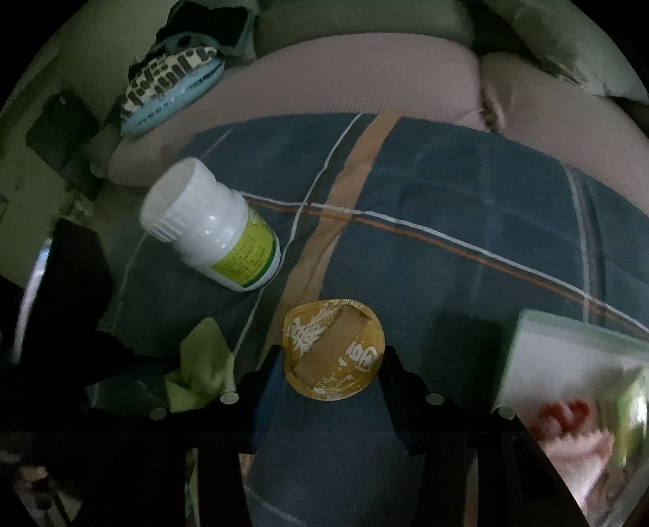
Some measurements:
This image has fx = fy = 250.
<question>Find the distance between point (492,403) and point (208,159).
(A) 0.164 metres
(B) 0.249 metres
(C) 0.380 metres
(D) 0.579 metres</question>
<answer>C</answer>
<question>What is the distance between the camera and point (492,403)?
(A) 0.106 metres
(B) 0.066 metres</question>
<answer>A</answer>
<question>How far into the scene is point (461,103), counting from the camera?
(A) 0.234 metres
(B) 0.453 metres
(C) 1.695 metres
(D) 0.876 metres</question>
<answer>A</answer>
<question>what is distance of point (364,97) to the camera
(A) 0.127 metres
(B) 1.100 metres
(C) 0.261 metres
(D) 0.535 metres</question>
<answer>C</answer>
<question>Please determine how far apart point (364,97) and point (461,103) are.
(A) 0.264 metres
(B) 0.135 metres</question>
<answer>B</answer>
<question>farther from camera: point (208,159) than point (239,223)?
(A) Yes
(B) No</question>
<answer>A</answer>
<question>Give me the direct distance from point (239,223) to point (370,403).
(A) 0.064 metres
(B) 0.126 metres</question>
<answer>B</answer>
